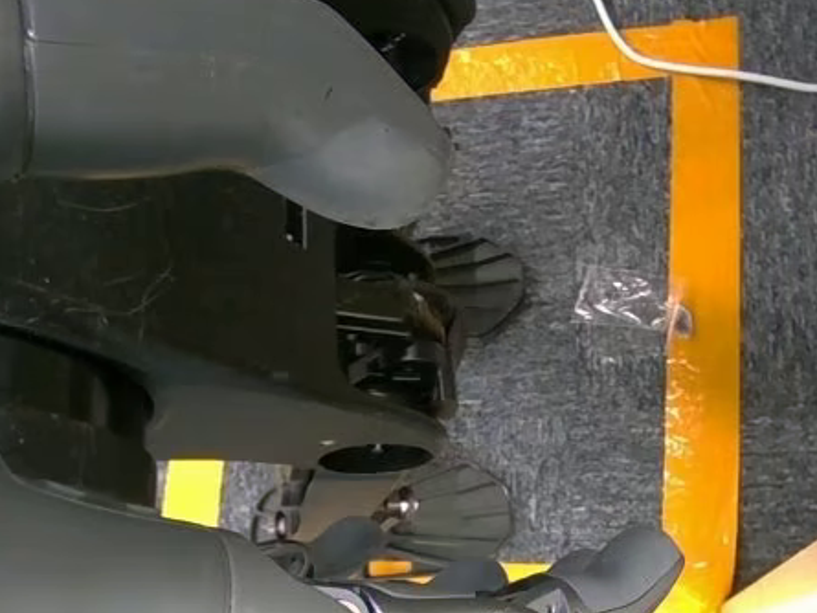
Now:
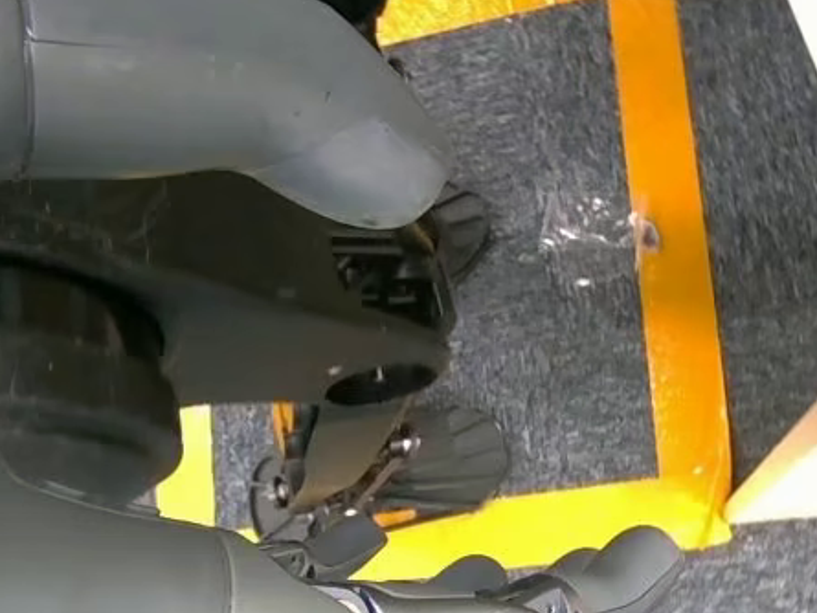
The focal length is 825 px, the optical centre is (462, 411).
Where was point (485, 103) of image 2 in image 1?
[539, 169]
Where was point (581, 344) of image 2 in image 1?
[600, 420]
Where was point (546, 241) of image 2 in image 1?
[579, 312]
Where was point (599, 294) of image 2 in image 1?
[625, 373]
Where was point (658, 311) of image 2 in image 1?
[681, 397]
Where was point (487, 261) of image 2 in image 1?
[518, 324]
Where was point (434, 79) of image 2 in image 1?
[491, 139]
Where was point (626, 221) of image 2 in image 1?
[662, 303]
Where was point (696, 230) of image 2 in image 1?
[731, 321]
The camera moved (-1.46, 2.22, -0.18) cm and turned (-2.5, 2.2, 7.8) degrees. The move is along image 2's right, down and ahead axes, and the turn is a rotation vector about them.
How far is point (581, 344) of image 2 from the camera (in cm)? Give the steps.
In image 1: (600, 420)
Lens distortion: small
Without the rotation = (600, 420) rotated by (2.5, -2.2, -7.8) degrees = (565, 368)
Shift in y = 368 - 344 = 24 px
Pixels from centre = 368 - 411 = -43 px
Depth = (focal length × move down - pixels from centre × move ahead) / shift = (825 × 2.22 - (-43) × (-0.18)) / 24 = (1831.5 - 7.74) / 24 = 1823.76 / 24 = 76.0 cm
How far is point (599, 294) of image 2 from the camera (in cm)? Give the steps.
In image 1: (625, 373)
Lens distortion: small
Without the rotation = (625, 373) rotated by (2.5, -2.2, -7.8) degrees = (584, 318)
Shift in y = 318 - 294 = 24 px
Pixels from centre = 318 - 411 = -93 px
Depth = (focal length × move down - pixels from centre × move ahead) / shift = (825 × 2.22 - (-93) × (-0.18)) / 24 = (1831.5 - 16.74) / 24 = 1814.76 / 24 = 75.6 cm
